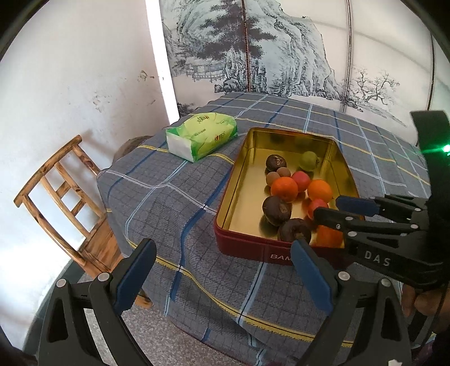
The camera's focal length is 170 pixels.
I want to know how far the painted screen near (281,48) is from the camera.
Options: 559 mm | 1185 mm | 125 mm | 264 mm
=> 559 mm
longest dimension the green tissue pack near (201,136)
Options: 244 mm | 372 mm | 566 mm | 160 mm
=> 160 mm
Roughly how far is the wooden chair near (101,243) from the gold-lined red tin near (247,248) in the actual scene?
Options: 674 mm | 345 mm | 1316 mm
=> 674 mm
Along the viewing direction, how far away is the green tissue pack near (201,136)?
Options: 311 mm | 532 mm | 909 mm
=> 311 mm
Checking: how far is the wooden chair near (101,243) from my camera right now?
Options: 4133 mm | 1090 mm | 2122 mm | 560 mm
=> 560 mm
